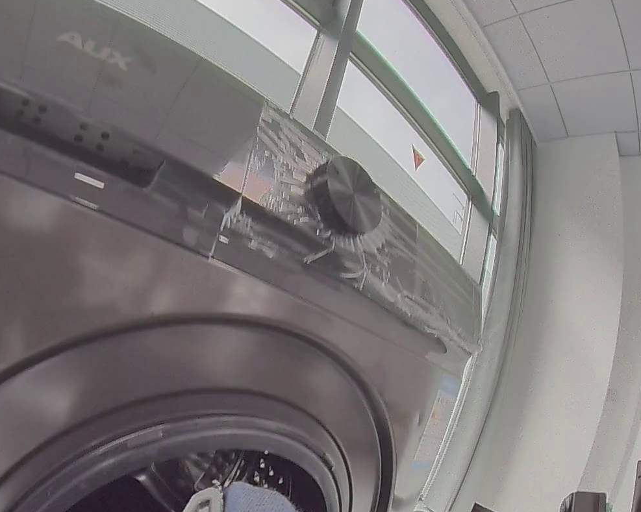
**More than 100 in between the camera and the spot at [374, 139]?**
Nope.

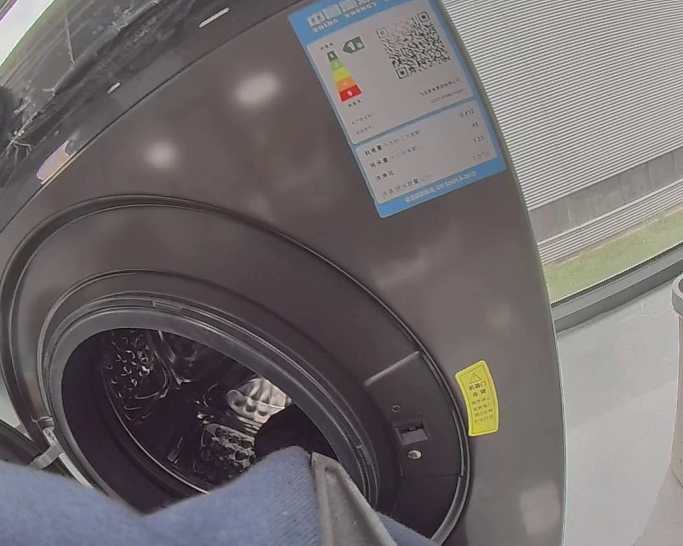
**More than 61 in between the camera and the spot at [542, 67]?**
Nope.

